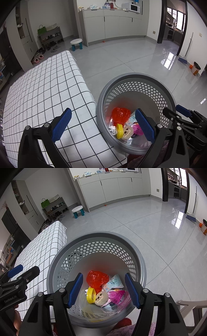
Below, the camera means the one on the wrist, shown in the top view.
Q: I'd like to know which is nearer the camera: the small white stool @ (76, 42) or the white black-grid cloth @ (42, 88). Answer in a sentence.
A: Measured from the camera, the closer of the small white stool @ (76, 42) and the white black-grid cloth @ (42, 88) is the white black-grid cloth.
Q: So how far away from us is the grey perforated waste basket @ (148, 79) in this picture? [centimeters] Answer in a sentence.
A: The distance between the lens and the grey perforated waste basket @ (148, 79) is 26.4 centimeters.
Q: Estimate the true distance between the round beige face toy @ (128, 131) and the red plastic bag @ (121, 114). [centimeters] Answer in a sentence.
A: The round beige face toy @ (128, 131) and the red plastic bag @ (121, 114) are 9.5 centimeters apart.
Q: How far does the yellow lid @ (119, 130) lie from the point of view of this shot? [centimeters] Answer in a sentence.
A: Looking through the camera, the yellow lid @ (119, 130) is about 29.2 centimeters away.
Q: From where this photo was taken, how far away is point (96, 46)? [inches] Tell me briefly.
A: The distance from the camera to point (96, 46) is 59.3 inches.
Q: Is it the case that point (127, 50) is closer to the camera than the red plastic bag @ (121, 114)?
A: no
